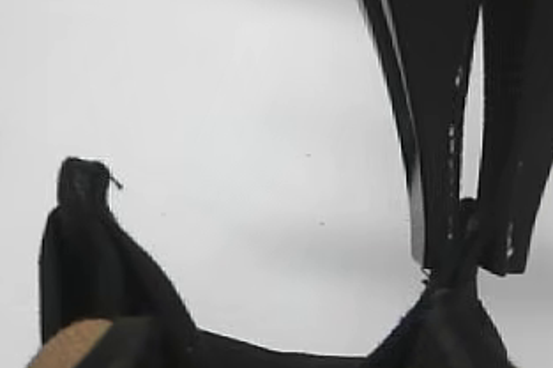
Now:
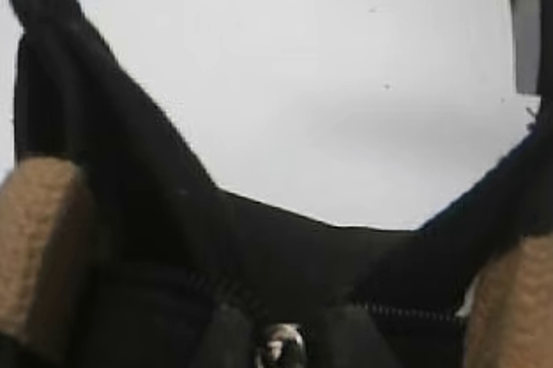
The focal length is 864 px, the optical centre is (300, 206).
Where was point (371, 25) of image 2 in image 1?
[306, 165]
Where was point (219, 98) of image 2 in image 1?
[171, 230]
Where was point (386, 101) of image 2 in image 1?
[320, 232]
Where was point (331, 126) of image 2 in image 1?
[271, 255]
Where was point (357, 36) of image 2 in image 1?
[294, 174]
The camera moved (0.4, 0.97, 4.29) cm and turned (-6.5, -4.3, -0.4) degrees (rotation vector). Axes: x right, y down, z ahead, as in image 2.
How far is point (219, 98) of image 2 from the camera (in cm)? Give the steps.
Match in image 1: (171, 230)
Lens distortion: small
With the camera's turn undone = (171, 230) rotated by (6.5, 4.3, 0.4) degrees = (237, 131)
Disparity in y = 131 − 98 = 33 px
Pixels from centre = 131 − 206 = -75 px
Depth = (focal length × move down − pixels from centre × move ahead) / disparity = (864 × 0.97 − (-75) × 4.29) / 33 = (838.08 − (-321.75)) / 33 = 1159.83 / 33 = 35.1 cm
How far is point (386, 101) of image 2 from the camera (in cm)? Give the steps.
Match in image 1: (320, 232)
Lens distortion: small
With the camera's turn undone = (320, 232) rotated by (6.5, 4.3, 0.4) degrees = (386, 134)
Disparity in y = 134 − 101 = 33 px
Pixels from centre = 134 − 206 = -72 px
Depth = (focal length × move down − pixels from centre × move ahead) / disparity = (864 × 0.97 − (-72) × 4.29) / 33 = (838.08 − (-308.88)) / 33 = 1146.96 / 33 = 34.8 cm
